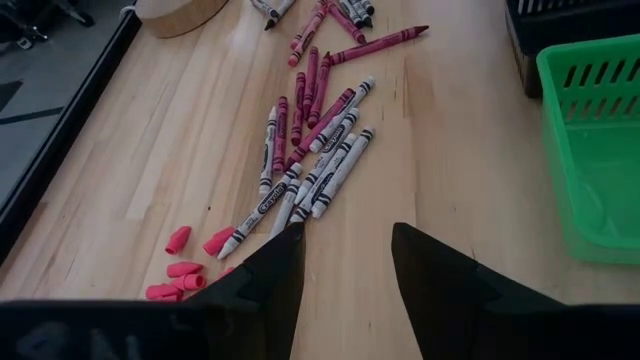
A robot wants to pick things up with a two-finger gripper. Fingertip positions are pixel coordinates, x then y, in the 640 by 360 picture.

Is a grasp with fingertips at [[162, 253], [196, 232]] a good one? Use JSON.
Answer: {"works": false, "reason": "slips"}

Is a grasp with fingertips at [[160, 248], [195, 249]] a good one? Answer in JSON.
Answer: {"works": true}

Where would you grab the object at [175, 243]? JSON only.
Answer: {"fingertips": [[165, 239], [196, 243]]}

